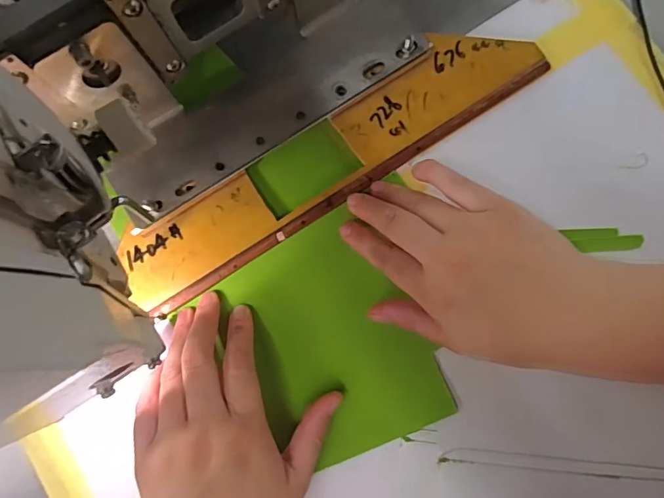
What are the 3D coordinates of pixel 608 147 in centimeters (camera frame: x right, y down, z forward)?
(17.8, -6.5, 30.2)

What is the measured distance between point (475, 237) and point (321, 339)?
116mm

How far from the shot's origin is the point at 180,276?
29.7 cm

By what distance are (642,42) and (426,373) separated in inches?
10.19

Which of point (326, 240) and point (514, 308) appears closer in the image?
point (514, 308)

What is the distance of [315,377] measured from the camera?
0.951 ft

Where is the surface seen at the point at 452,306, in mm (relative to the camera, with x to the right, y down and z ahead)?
(61, 29, 237)

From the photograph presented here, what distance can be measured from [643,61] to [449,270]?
210 mm

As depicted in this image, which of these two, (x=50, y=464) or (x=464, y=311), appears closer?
(x=464, y=311)

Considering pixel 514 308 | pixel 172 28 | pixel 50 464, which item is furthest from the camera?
pixel 50 464

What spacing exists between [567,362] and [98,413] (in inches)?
10.93

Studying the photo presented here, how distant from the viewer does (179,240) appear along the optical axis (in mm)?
300

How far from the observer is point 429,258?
243mm

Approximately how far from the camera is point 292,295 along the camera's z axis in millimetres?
297

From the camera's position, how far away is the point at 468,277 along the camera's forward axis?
232mm

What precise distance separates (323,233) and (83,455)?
204 millimetres

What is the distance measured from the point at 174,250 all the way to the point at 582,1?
31.7cm

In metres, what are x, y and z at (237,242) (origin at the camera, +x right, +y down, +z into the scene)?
(-0.060, -0.004, 0.299)

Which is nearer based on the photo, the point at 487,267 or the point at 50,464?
the point at 487,267

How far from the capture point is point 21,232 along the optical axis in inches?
4.81

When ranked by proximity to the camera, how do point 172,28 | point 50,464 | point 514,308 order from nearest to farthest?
point 514,308
point 172,28
point 50,464

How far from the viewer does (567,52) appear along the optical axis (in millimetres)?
311

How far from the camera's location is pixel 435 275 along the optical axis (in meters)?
0.240
